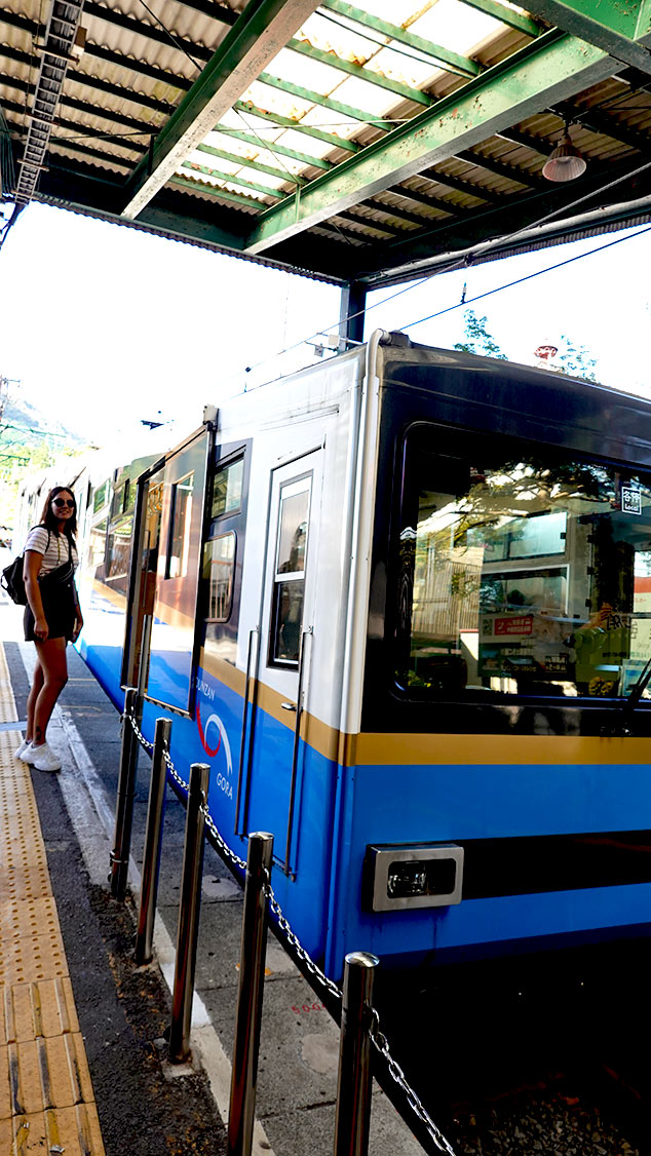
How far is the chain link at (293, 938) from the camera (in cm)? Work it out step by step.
Endpoints: (268, 894), (340, 999)
True span ≈ 35.3 cm
Span in pixels = √((340 − 268)² + (999 − 894)²) = 127 px
Focal length ≈ 780 px
Distance = focal length × true span ÷ span in pixels = 780 × 35.3 ÷ 127 = 216.8 cm
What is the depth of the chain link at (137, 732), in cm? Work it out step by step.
Endpoints: (123, 714), (151, 754)
True span ≈ 24.7 cm
Span in pixels = √((151 − 123)² + (754 − 714)²) = 49 px
Distance = focal length × true span ÷ span in pixels = 780 × 24.7 ÷ 49 = 393.2 cm
